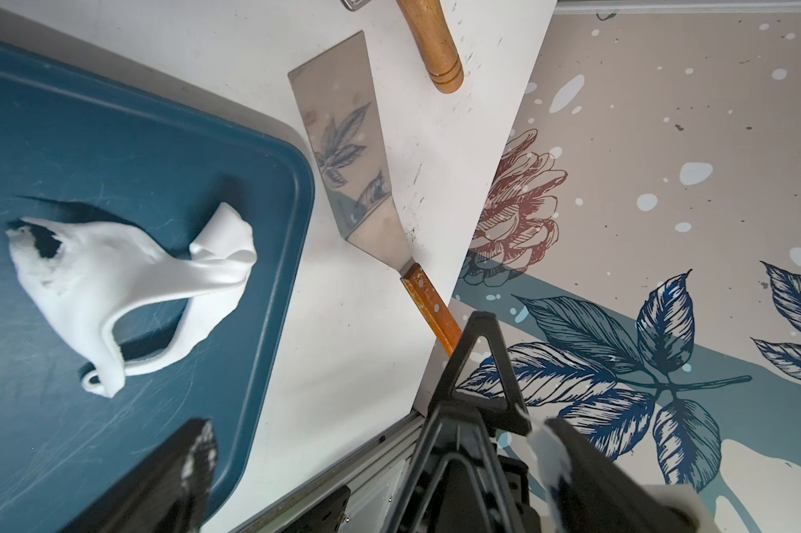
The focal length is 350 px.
What translation, sideways and vertical only, points the jaws at the metal spatula (cm)?
left: 3.2 centimeters, then up: 6.9 centimeters
Given the gripper's current pointing direction, how far ahead of the fingertips is the metal spatula (cm)?
approximately 19.6 centimeters
In the direction the fingers point, how far is the blue tray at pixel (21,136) ahead of the jaws (cm)?
approximately 6.8 centimeters
